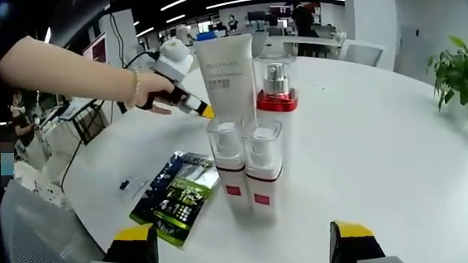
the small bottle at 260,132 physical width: 30 mm
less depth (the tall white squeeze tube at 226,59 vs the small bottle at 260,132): The small bottle
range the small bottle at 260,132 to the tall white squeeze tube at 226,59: 82 mm
